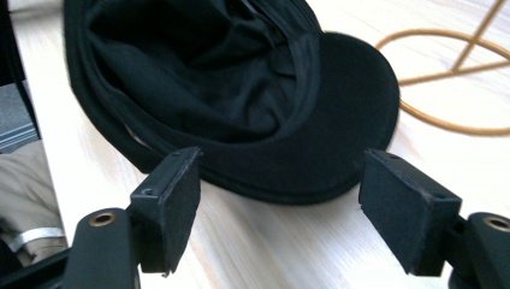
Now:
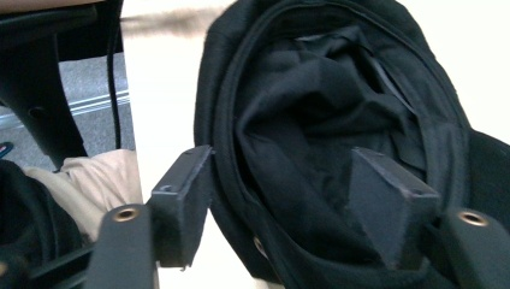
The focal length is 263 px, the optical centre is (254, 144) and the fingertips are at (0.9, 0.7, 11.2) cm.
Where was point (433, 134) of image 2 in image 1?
[297, 45]
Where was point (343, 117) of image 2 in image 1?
[220, 44]
